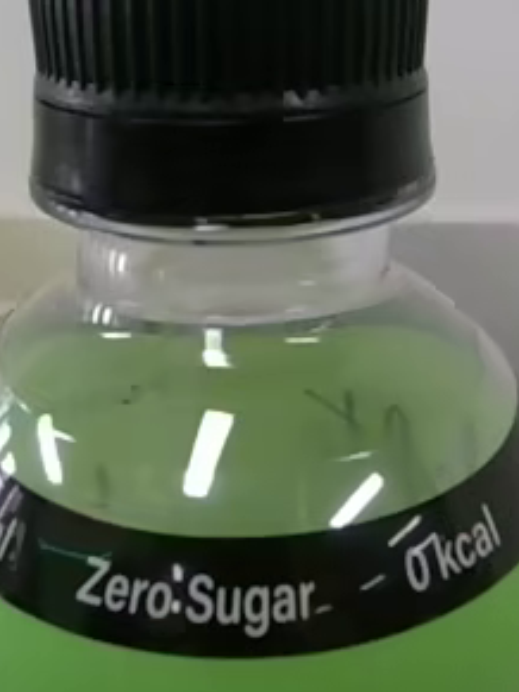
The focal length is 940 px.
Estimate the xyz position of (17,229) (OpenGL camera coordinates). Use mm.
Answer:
(-123, 60, -469)

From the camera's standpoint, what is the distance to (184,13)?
103 mm

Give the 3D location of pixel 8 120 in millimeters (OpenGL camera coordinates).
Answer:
(-127, 114, -461)

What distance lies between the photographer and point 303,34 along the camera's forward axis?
0.105m

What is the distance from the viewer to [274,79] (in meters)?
0.106

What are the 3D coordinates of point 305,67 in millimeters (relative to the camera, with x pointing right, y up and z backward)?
(5, 32, -106)

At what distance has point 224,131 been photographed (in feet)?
0.354

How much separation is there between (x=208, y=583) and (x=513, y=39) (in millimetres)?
332

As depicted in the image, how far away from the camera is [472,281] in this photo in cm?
41.1

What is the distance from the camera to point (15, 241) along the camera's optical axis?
470 millimetres

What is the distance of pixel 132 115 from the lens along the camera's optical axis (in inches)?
4.31

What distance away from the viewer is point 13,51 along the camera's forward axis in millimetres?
447

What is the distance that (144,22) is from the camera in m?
0.105
